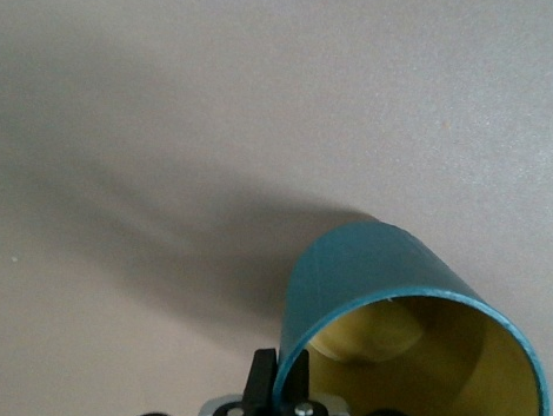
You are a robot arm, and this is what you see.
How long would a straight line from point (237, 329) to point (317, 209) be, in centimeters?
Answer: about 7.7 centimeters
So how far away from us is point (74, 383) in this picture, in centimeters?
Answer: about 25.2 centimeters
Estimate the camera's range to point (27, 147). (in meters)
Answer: about 0.223 meters
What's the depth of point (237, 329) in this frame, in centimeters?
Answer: about 24.2 centimeters
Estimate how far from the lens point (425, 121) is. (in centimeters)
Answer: about 21.4 centimeters
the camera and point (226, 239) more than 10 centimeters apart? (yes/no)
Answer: yes
